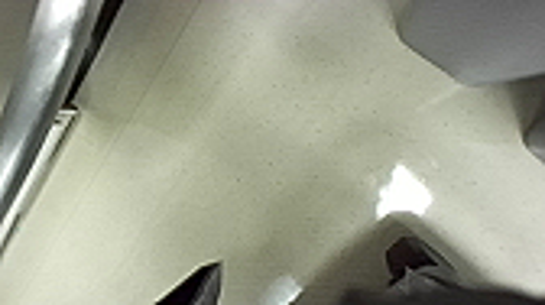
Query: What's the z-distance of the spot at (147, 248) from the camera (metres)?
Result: Around 0.834 m
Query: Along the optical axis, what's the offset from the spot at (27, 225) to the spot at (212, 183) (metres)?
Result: Around -0.226 m
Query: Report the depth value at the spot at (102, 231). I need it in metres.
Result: Around 0.882 m
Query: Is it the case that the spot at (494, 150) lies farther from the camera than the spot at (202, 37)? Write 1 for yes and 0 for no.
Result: 0
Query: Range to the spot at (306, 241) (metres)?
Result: Around 0.695 m
